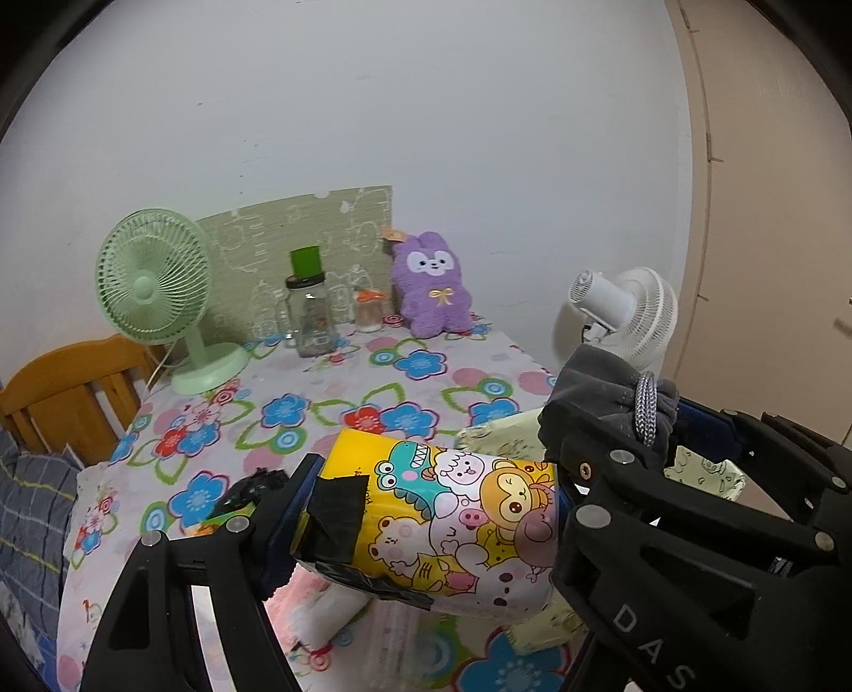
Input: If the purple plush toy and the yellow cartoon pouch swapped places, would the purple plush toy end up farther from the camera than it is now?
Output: no
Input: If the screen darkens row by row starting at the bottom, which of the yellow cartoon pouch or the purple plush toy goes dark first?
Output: the yellow cartoon pouch
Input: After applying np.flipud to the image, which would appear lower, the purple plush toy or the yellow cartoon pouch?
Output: the purple plush toy
